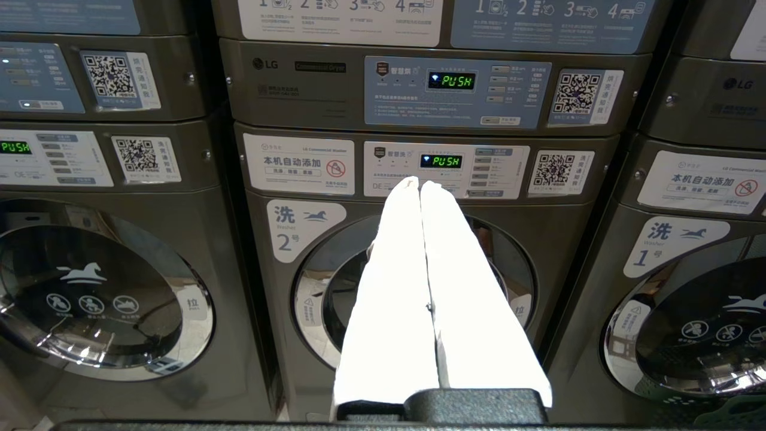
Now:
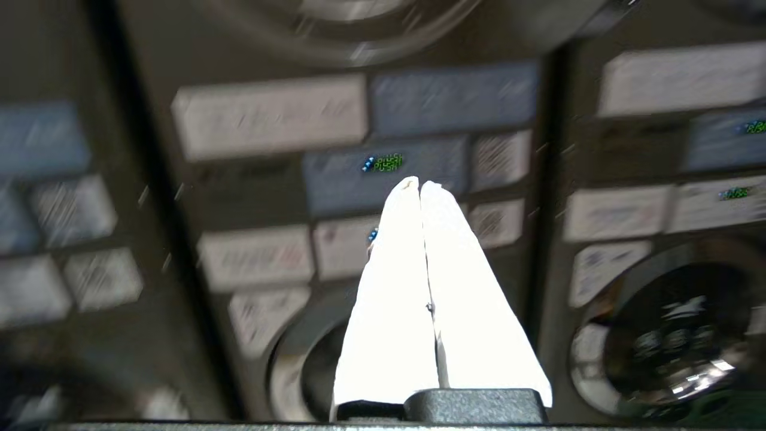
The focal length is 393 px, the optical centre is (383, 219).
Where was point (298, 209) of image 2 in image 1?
[350, 116]
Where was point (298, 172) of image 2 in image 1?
[357, 74]
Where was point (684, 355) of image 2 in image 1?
[730, 351]
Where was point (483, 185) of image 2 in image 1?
[558, 124]
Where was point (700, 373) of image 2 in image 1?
[744, 372]
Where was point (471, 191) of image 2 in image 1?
[544, 128]
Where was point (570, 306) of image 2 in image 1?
[618, 276]
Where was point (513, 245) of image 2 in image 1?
[575, 197]
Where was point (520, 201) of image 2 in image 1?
[595, 151]
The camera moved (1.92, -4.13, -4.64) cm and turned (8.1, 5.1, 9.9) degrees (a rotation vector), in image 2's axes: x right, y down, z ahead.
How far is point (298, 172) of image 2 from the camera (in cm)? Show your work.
Same point in image 1: (357, 74)
Lens distortion: small
Corrected for the turn = (357, 74) rotated by (-8.1, -5.1, -9.9) degrees = (304, 142)
Disparity in y = 142 − 172 = -30 px
Pixels from centre = 142 − 219 = -77 px
Depth = (focal length × move down − pixels from centre × move ahead) / disparity = (393 × (-4.13) − (-77) × (-4.64)) / (-30) = (-1623.09 − 357.28) / (-30) = -1980.37 / (-30) = 66.0 cm
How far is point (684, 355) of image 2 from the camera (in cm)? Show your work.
Same point in image 1: (730, 351)
Lens distortion: small
Corrected for the turn = (730, 351) rotated by (-8.1, -5.1, -9.9) degrees = (707, 345)
Disparity in x = 707 − 684 = 23 px
Pixels from centre = 707 − 383 = 324 px
Depth = (focal length × move right − pixels from centre × move ahead) / disparity = (393 × 1.92 − 324 × (-4.64)) / 23 = (754.56 − (-1503.36)) / 23 = 2257.92 / 23 = 98.2 cm
